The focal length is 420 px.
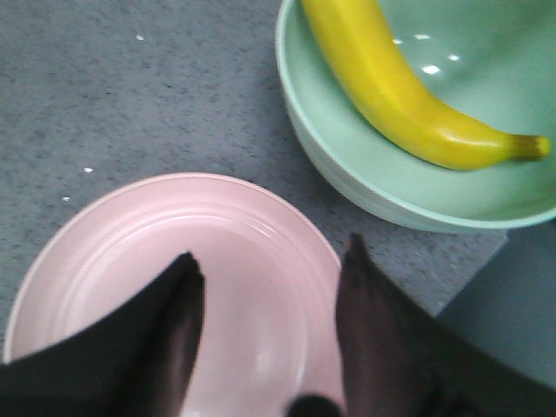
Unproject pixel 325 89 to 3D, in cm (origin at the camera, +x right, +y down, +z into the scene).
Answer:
(3.3, -7.1, 30.5)

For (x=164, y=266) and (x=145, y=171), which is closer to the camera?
(x=164, y=266)

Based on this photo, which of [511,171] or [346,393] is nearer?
[346,393]

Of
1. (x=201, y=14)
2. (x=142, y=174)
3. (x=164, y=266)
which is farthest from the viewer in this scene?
(x=201, y=14)

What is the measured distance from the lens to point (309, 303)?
272 millimetres

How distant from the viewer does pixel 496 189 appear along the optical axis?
0.27m

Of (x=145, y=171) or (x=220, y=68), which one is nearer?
(x=145, y=171)

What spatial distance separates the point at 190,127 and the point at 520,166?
0.23 metres

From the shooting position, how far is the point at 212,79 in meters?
0.34

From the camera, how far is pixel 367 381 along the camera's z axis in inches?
3.73

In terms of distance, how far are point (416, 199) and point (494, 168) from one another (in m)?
0.05

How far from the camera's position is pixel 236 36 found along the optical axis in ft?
1.17

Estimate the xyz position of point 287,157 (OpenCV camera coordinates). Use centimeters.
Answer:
(0.7, -2.4, 31.8)

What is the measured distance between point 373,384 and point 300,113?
151 millimetres

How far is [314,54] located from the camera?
28.9cm

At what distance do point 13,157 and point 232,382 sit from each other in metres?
0.21

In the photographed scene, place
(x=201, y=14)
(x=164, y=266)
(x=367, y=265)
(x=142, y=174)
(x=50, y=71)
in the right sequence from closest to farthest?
(x=367, y=265)
(x=164, y=266)
(x=142, y=174)
(x=50, y=71)
(x=201, y=14)

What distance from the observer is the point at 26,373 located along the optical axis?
64 millimetres

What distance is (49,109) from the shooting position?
1.038 ft

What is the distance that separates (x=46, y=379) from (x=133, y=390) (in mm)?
13

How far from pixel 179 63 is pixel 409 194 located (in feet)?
0.67

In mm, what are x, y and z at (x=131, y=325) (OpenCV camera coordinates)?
(-28, 25, 80)

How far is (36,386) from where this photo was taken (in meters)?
0.06
